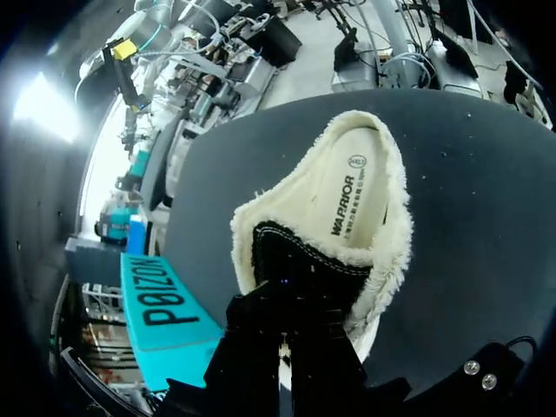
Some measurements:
Depth estimate for the spot at (242, 145), please. (in cm) Format: JSON

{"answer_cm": 31.0}

Can you estimate how far the spot at (168, 81) is from the spot at (271, 140) in cm? Format: JSON

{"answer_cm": 376.7}

Distance of the spot at (168, 81) from the lens in cm? Format: JSON

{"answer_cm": 226.7}

Report the depth value at the spot at (267, 134). (in cm) Format: JSON

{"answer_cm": 27.2}

distance camera the spot at (271, 140)
(in cm) Format: JSON

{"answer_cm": 26.2}

How far from the camera would you say the spot at (267, 68) is in cm? Format: JSON

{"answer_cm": 151.2}

camera to the spot at (307, 179) distance pls
(in cm) Format: JSON

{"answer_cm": 14.1}

